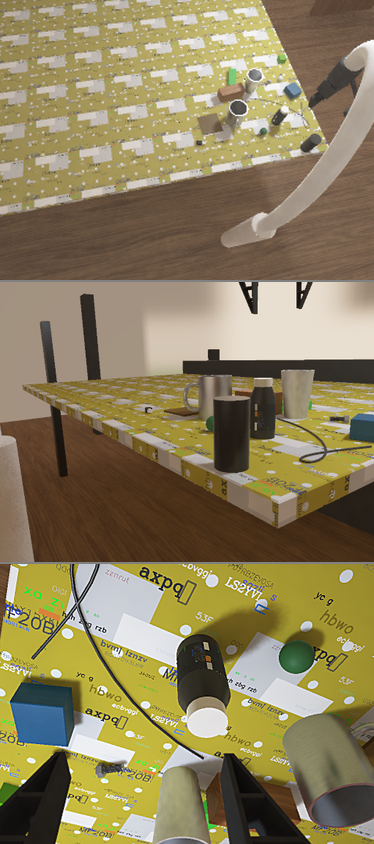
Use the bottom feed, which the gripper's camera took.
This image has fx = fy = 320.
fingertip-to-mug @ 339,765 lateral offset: 7 in to the right
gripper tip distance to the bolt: 12 in
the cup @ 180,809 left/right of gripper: Right
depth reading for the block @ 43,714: 13 in
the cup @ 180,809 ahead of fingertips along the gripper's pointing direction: 5 in
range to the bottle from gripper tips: 5 in
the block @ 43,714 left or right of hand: Left
